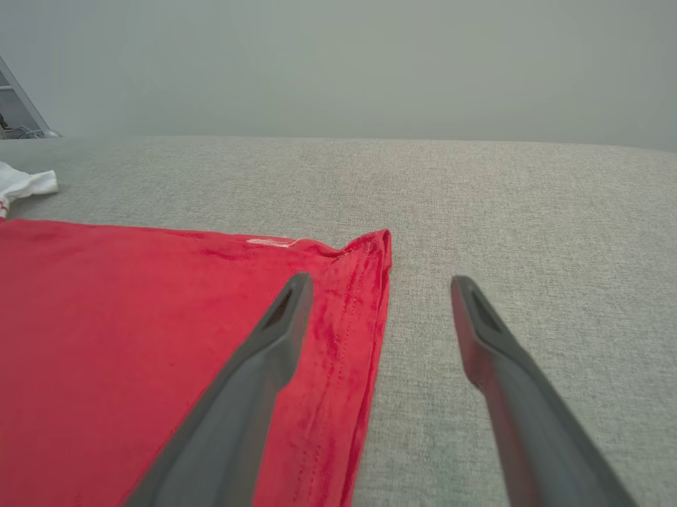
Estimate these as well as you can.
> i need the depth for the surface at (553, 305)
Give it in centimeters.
Around 17.5 cm
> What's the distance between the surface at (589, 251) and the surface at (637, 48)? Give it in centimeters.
Around 35.0 cm
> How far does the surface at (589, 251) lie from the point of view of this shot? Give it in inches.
Around 7.9 in
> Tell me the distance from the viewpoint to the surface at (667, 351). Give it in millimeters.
Around 151 mm
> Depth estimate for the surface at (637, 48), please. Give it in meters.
Around 0.364 m
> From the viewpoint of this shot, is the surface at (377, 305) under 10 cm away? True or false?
False
